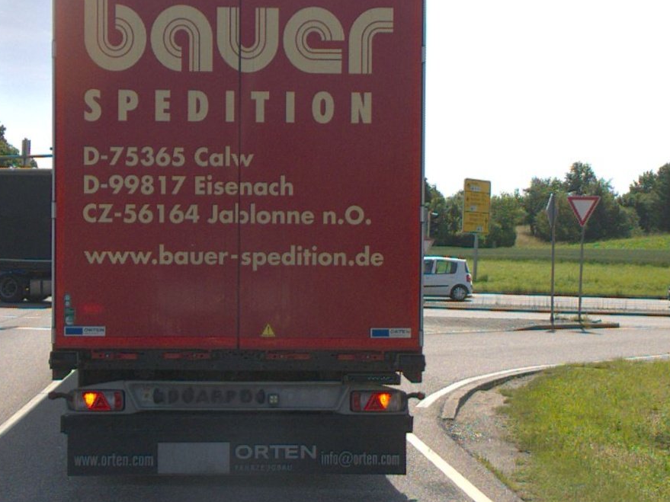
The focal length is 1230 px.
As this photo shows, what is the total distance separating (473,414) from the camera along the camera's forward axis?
43.3 ft

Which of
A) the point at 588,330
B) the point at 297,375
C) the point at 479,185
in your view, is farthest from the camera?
the point at 479,185

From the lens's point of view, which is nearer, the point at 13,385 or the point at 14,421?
the point at 14,421

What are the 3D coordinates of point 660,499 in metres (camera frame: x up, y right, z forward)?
(-1.56, 2.14, 8.27)

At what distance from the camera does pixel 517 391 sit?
15.3 m

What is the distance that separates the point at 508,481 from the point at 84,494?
3045mm

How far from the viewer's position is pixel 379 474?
8.81m

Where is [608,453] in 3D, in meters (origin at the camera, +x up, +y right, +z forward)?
(-1.57, 2.21, 10.16)

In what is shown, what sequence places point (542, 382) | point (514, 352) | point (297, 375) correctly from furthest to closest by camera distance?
1. point (514, 352)
2. point (542, 382)
3. point (297, 375)

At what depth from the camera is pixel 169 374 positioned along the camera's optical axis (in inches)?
371

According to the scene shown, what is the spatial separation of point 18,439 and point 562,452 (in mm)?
4613

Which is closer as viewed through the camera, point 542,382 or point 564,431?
point 564,431

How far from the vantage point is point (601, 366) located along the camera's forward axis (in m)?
19.8

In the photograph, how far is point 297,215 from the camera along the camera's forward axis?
856cm

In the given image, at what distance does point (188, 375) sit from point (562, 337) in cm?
1784

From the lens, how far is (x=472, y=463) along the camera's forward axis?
980 cm

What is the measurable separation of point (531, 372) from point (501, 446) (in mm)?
7310

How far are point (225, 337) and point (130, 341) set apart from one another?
2.11ft

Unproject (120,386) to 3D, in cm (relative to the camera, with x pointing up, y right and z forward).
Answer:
(-89, -147, 834)

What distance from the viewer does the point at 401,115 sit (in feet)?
27.7

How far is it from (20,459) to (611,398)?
29.8 feet

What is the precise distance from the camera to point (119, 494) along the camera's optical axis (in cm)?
817

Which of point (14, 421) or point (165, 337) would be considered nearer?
point (165, 337)
